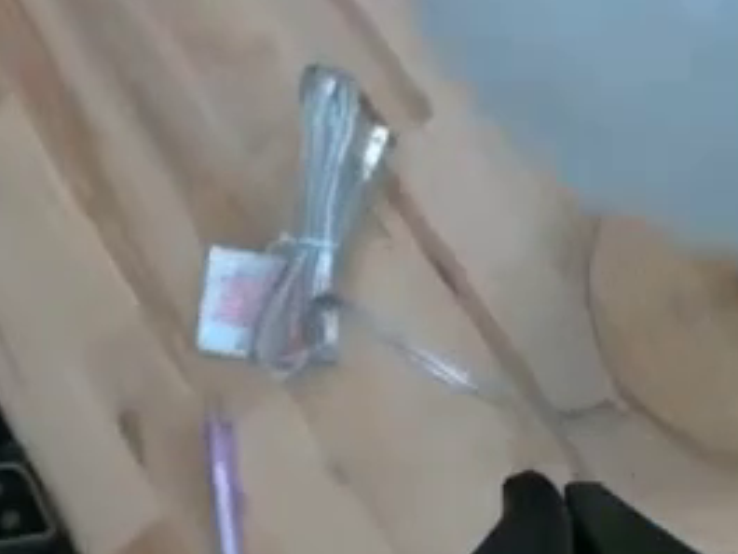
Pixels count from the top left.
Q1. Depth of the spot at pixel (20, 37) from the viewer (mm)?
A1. 533

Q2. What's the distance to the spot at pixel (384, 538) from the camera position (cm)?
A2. 40.3

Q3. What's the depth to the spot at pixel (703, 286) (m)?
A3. 0.369

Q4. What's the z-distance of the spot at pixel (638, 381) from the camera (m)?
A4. 0.371

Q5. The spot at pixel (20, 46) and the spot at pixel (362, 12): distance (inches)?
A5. 7.9

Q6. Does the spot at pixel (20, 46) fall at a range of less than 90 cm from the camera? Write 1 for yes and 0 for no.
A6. 1

